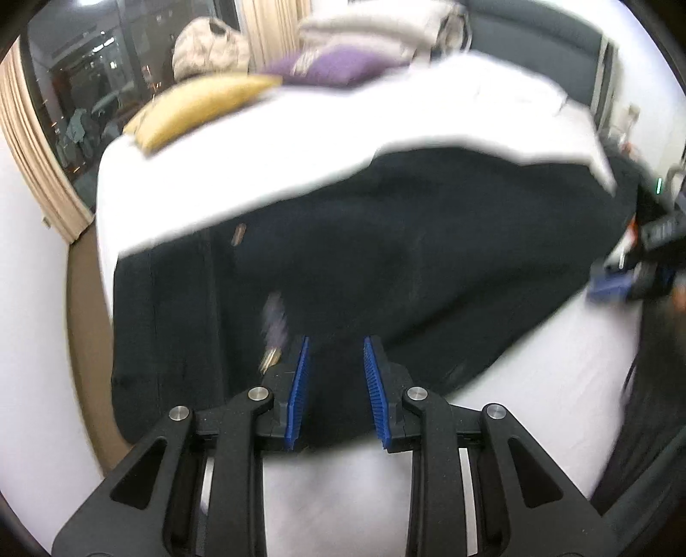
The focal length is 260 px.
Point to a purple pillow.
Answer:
[335, 66]

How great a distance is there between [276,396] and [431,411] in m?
0.047

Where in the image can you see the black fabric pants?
[386, 256]

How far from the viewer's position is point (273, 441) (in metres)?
0.061

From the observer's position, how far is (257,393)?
7.4cm

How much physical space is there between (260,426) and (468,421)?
6.1cm

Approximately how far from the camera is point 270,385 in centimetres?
8.1

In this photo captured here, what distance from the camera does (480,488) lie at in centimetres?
4.8

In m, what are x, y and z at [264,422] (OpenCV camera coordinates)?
(-0.021, 0.041, 0.066)

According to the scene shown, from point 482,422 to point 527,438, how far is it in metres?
0.016

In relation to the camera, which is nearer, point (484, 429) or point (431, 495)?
point (431, 495)

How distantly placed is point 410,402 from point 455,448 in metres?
0.022

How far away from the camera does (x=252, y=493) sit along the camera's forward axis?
4.0cm

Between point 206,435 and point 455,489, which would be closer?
point 455,489

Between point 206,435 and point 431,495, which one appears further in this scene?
point 206,435

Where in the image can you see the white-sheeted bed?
(299, 142)

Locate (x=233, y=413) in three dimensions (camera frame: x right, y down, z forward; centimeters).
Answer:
(-3.0, 3.8, 6.4)

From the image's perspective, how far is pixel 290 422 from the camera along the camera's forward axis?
0.218 ft

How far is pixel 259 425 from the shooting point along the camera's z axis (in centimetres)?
6.4

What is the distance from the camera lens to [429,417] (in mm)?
64

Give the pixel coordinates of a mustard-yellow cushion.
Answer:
(201, 107)
